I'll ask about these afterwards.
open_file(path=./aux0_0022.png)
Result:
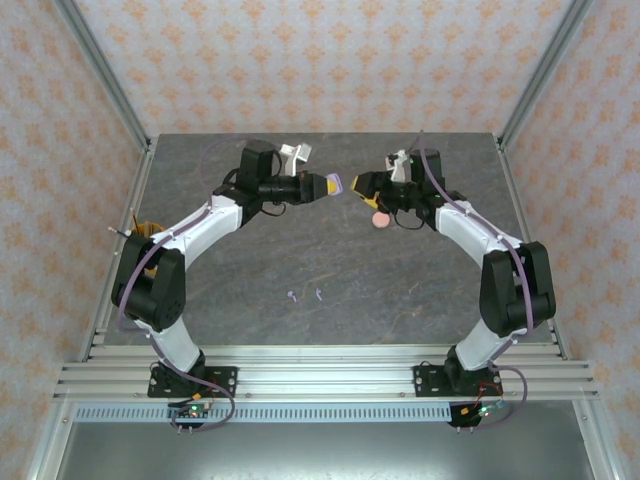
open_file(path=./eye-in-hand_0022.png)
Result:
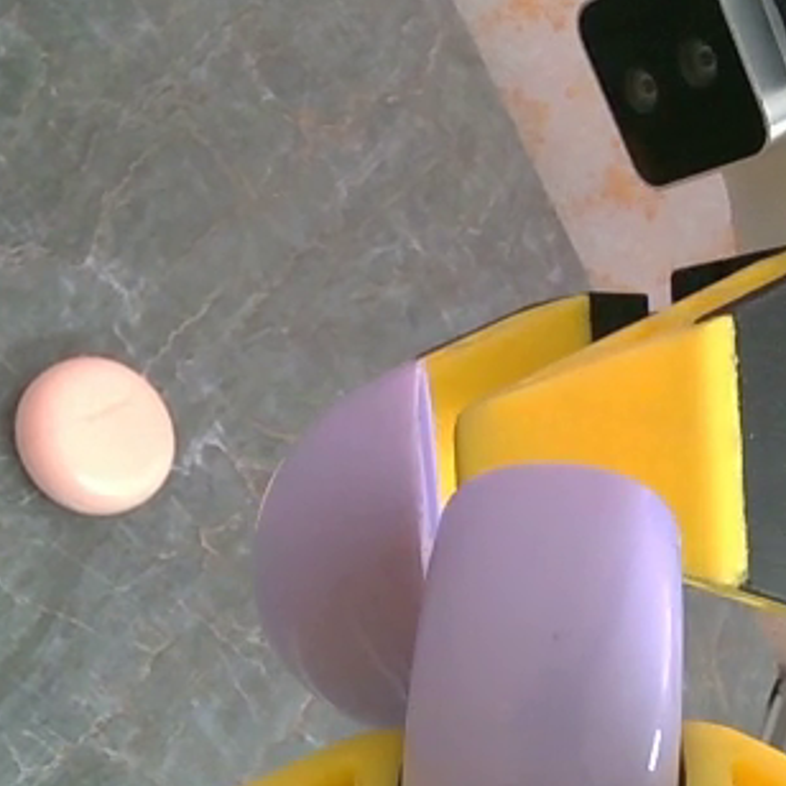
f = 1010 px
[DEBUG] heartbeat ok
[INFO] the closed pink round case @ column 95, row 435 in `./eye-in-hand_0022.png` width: 4.7 cm
